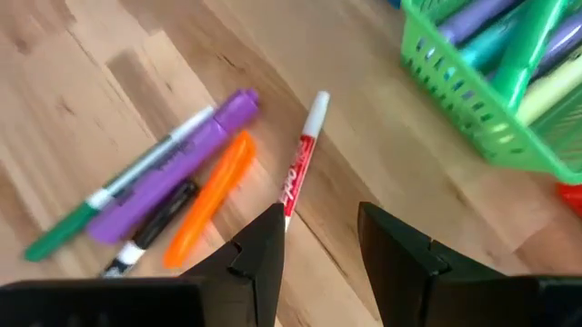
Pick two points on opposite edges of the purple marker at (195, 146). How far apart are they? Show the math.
True size ≈ 12.3 cm
Edge pixels: (95, 239), (254, 92)
Apparent size = √((254 - 95)² + (239 - 92)²) = 217 px
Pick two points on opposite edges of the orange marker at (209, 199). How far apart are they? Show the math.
True size ≈ 8.9 cm
Edge pixels: (166, 265), (251, 138)
Apparent size = √((251 - 166)² + (265 - 138)²) = 153 px
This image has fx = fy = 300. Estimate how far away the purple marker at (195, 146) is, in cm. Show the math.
Distance from the camera = focal length × true size / apparent size = 300 × 12.3 / 217 = 17.0 cm
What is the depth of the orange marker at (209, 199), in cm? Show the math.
Distance from the camera = focal length × true size / apparent size = 300 × 8.9 / 153 = 17.5 cm
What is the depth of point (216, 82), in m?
0.192
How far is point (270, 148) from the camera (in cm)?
18.4
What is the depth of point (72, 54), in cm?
19.8
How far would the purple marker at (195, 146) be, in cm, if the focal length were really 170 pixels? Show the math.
Distance from the camera = focal length × true size / apparent size = 170 × 12.3 / 217 = 9.6 cm
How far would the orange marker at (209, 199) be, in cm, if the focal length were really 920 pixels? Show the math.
Distance from the camera = focal length × true size / apparent size = 920 × 8.9 / 153 = 53.5 cm
